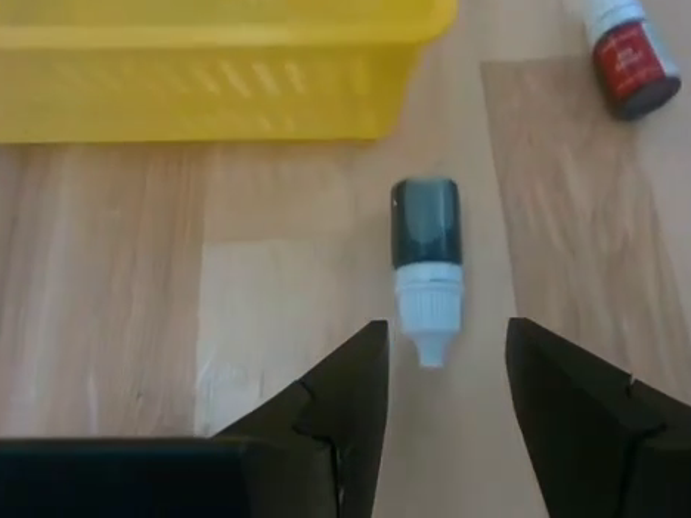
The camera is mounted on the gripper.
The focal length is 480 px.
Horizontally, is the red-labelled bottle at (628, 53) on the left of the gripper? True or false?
false
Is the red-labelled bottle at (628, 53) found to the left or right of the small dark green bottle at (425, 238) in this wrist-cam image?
right
